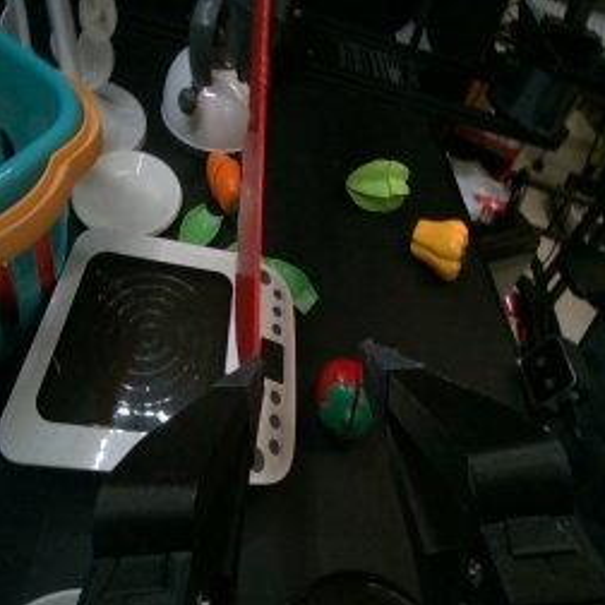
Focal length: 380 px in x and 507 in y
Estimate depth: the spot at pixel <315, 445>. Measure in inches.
Approx. 11.1 inches

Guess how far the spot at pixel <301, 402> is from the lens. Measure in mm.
Approx. 297 millimetres

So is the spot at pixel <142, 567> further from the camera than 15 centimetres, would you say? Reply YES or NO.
NO

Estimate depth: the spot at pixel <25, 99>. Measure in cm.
Approx. 23.9 centimetres

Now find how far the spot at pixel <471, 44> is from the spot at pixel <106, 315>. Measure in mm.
Approx. 882 millimetres

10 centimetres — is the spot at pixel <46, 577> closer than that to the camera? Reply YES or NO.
NO

